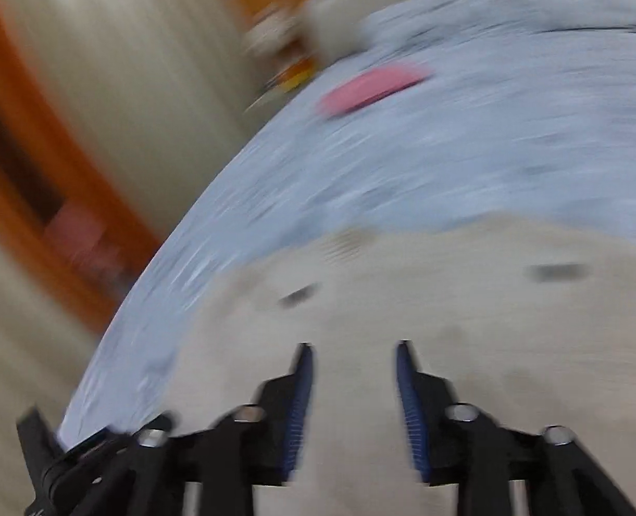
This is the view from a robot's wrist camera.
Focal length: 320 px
Checking the folded pink cloth at (374, 83) against point (404, 240), the one with less depth is point (404, 240).
Seen from the camera, point (449, 406) lies at a depth of 7.7 cm.
As far as I can tell, point (528, 200) is 24.2 cm from the camera.
From the lens, point (620, 184) is about 19.2 cm away.
Straight-line distance, the folded pink cloth at (374, 83) to point (427, 233): 51.0 cm.
